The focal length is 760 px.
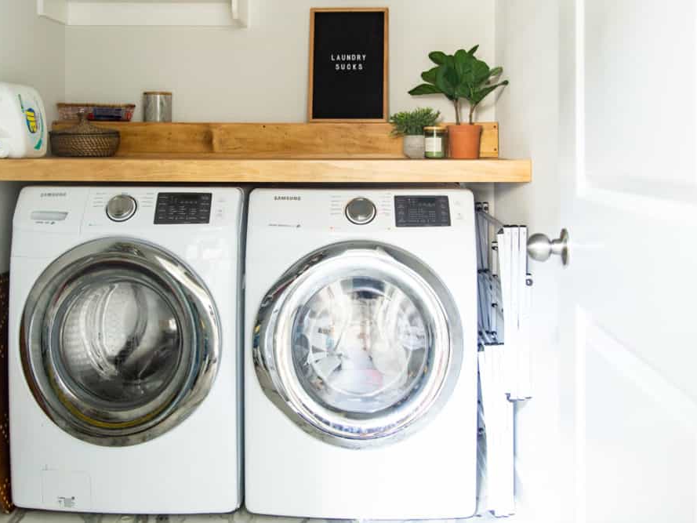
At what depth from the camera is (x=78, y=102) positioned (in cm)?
284

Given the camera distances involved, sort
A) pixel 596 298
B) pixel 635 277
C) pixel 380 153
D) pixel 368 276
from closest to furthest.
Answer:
pixel 635 277
pixel 596 298
pixel 368 276
pixel 380 153

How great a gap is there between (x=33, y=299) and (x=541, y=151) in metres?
1.46

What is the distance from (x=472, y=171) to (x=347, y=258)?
0.45 meters

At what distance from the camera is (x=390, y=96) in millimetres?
2791

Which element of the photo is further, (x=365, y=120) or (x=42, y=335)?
(x=365, y=120)

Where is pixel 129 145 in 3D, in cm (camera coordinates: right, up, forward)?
(-78, 41, 270)

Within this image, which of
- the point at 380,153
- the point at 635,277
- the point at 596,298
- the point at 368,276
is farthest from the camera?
the point at 380,153

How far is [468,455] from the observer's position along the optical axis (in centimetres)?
212

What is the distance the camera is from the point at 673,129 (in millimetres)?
798

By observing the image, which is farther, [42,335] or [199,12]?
[199,12]

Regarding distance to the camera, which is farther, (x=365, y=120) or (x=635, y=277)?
(x=365, y=120)

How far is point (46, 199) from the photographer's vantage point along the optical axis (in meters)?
2.18

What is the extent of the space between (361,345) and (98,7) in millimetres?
1655

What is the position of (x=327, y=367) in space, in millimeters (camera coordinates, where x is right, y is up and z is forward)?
(-59, -294, 2111)

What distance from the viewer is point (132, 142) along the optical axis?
2699 mm

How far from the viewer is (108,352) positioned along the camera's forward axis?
2.14 meters

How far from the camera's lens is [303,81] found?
2807 millimetres

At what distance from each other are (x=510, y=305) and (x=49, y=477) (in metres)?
1.38

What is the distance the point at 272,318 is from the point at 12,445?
0.84 meters

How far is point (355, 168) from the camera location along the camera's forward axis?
2164 millimetres

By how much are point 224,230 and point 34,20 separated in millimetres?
1123

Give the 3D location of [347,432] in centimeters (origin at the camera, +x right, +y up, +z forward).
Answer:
(0, -47, 208)
